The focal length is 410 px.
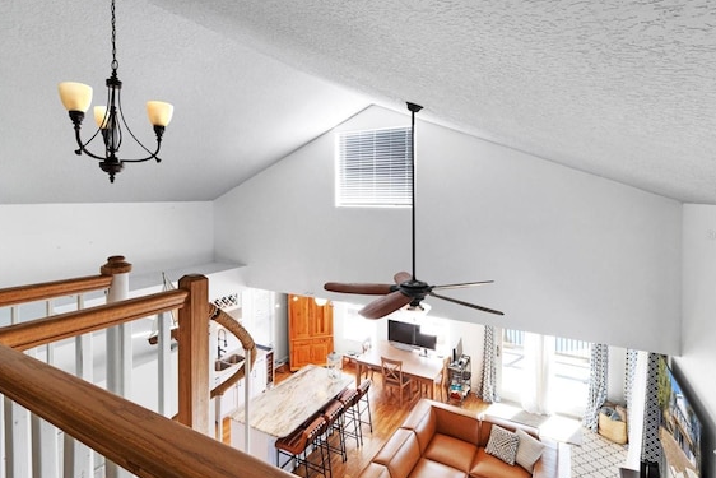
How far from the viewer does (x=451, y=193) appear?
16.4 feet

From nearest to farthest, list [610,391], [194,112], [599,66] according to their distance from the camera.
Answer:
[599,66] < [194,112] < [610,391]

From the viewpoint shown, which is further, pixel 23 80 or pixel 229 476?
pixel 23 80

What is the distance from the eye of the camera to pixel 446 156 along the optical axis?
197 inches

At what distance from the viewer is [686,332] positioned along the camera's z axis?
388 centimetres

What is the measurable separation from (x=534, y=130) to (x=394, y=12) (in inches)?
65.1

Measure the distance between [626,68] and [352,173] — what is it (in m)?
4.84

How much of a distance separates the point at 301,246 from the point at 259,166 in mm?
1333

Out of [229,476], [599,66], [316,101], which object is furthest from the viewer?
[316,101]

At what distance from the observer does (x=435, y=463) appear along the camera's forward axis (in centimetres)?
529

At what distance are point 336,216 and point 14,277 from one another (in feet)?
12.0

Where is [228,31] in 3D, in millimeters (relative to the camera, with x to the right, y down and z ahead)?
(-774, -1242, 2402)

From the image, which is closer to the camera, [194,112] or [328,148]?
[194,112]

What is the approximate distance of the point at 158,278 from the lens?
213 inches

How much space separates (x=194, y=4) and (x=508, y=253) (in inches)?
156

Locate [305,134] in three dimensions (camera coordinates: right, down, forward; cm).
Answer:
(-72, -141, 547)

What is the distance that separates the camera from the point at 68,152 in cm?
362

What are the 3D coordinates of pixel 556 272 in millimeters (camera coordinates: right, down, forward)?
(2147, 357, 4483)

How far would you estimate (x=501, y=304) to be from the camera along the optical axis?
4.76 metres

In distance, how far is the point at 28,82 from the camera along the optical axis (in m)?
2.72

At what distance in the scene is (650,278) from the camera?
4099mm

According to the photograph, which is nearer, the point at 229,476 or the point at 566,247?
the point at 229,476

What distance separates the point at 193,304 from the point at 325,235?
4364 millimetres
